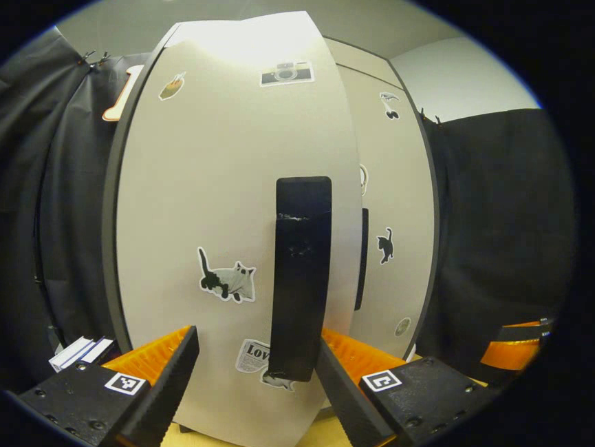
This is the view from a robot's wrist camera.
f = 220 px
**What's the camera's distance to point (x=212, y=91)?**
Around 16.1 cm.

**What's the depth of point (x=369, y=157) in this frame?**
Depth: 31.2 cm.

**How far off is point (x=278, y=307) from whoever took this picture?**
11.8 cm, roughly.

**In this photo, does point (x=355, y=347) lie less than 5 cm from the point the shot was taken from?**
no

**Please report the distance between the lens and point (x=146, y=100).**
Roughly 18.0 cm.

